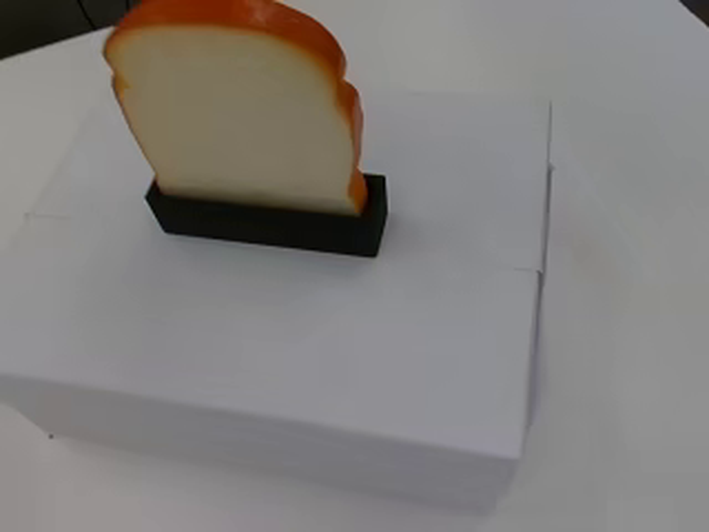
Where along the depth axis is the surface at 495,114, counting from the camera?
389 mm
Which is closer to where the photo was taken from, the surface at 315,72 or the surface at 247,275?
the surface at 315,72
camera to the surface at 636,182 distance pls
493 mm
